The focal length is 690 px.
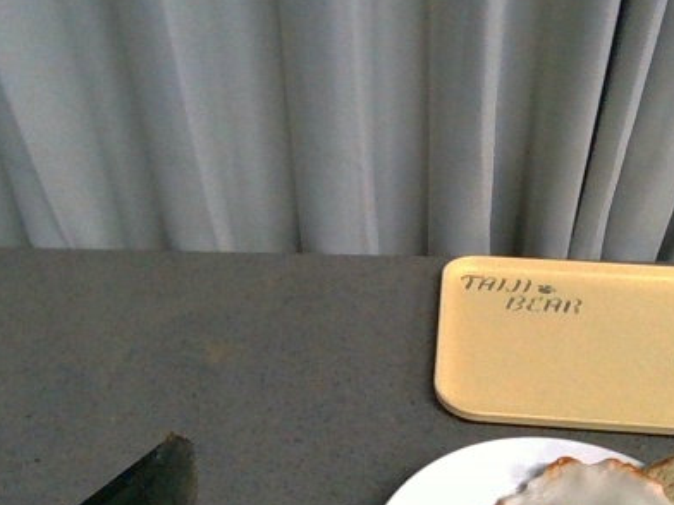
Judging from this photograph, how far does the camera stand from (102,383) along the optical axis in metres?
0.528

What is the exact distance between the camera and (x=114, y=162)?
70.0 centimetres

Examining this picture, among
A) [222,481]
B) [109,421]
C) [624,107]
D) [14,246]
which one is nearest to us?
[222,481]

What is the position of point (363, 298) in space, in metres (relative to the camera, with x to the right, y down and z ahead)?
(0.025, 0.042, 0.631)

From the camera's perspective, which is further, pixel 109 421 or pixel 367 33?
pixel 367 33

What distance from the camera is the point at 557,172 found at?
2.063 feet

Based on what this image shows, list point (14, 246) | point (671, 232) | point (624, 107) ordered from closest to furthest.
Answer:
point (624, 107), point (671, 232), point (14, 246)

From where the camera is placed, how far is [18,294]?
67.2 cm

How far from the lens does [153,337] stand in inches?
23.03

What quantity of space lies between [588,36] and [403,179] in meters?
0.207

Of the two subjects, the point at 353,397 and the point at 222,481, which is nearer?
the point at 222,481

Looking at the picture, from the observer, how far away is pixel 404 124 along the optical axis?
0.640m

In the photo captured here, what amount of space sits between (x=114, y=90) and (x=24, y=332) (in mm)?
232

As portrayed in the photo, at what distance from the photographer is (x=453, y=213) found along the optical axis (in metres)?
0.659

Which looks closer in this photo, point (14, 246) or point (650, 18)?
point (650, 18)

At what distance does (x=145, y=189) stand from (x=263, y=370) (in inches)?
10.42

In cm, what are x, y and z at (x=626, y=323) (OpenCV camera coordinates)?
(24.9, 6.0, 56.5)

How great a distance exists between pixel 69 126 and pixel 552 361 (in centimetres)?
48.1

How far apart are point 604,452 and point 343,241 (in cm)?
34.9

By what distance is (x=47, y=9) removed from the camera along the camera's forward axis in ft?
2.045

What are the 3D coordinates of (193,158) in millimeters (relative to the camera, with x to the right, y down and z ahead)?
(-128, -83, 645)

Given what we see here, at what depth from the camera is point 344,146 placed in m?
0.629

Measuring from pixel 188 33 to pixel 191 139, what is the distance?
0.089 metres
